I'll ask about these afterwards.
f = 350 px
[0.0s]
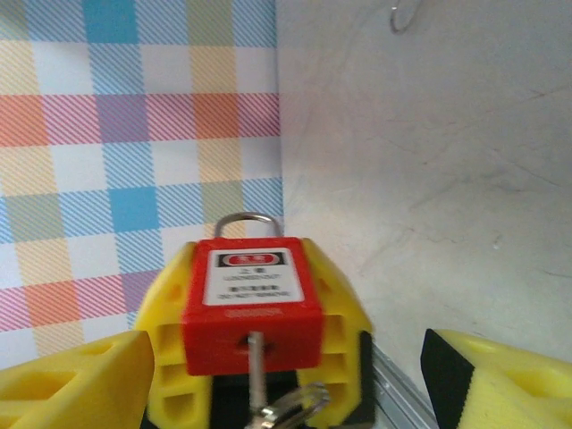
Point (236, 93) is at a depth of 701 millimetres.
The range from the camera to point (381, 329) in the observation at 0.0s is 385 millimetres.
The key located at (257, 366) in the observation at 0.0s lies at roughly 91 millimetres from the camera.
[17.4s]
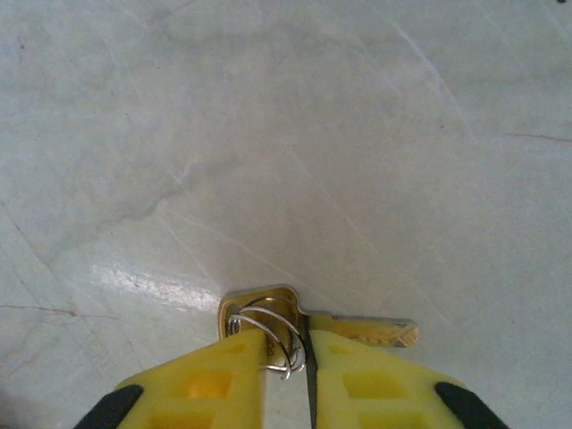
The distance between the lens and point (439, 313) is 90 millimetres.
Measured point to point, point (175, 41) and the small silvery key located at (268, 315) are 70 millimetres apart.
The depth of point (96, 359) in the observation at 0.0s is 74 millimetres.
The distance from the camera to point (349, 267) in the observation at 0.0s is 445 millimetres.
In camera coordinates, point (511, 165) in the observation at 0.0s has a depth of 212 millimetres.
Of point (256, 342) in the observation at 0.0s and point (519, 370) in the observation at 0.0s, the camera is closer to point (519, 370) in the observation at 0.0s.
